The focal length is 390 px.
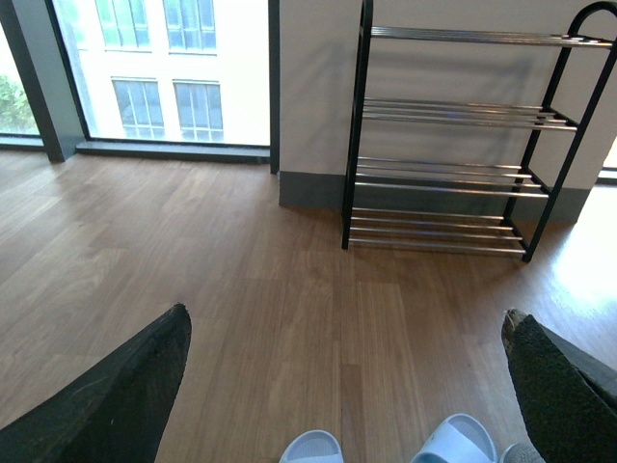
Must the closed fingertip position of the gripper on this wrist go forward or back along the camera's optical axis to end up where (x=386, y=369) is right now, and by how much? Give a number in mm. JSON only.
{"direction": "forward", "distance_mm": 602}

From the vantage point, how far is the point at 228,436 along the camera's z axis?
0.60 meters

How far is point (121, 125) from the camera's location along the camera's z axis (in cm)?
160.8

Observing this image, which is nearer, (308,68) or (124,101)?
(308,68)

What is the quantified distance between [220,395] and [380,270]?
474mm

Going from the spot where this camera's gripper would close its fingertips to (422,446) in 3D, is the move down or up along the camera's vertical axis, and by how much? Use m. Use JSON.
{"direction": "down", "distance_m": 0.300}

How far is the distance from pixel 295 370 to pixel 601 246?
2.965 ft

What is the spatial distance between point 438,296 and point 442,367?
0.20 m

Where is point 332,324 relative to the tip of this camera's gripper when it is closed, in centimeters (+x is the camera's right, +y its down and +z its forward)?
(4.2, 15.9, 69.3)

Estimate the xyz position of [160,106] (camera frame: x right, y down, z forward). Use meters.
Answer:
(-0.596, -0.527, 1.551)

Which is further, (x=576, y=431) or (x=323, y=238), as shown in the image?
(x=323, y=238)

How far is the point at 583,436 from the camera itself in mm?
73

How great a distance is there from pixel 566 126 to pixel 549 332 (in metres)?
0.96

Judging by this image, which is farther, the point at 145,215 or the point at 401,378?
the point at 145,215

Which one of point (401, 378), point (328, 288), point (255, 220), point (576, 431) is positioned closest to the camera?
point (576, 431)

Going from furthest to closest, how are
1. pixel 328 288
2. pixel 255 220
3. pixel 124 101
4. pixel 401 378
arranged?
pixel 124 101 > pixel 255 220 > pixel 328 288 > pixel 401 378

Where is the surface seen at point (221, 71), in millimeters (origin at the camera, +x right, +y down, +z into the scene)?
(-328, -626, 1454)

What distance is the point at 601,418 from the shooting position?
0.226ft

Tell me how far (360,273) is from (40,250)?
2.780 feet

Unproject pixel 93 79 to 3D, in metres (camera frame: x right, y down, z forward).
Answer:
(-0.846, -0.622, 1.510)

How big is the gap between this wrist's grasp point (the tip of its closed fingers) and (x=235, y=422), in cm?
60.2

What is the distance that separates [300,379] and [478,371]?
1.069 ft

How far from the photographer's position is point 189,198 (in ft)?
4.19

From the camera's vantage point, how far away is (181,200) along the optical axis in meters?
1.26

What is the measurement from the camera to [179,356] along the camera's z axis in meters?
0.09

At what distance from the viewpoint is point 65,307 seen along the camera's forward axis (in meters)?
0.83

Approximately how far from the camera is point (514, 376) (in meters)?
0.09
